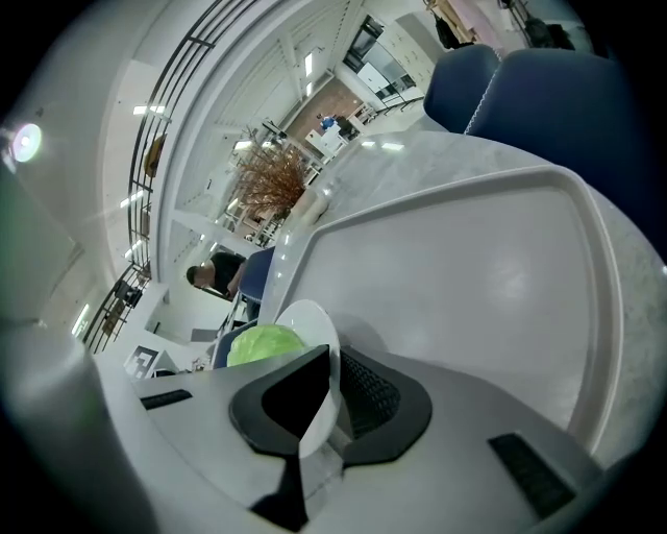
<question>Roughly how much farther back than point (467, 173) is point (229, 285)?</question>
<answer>~1211 millimetres</answer>
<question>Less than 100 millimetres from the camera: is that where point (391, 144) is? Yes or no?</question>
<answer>no</answer>
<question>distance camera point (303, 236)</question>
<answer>~469 millimetres</answer>
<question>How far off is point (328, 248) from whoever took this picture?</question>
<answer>~272 millimetres</answer>
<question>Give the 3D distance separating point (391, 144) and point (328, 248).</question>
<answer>~314 millimetres</answer>
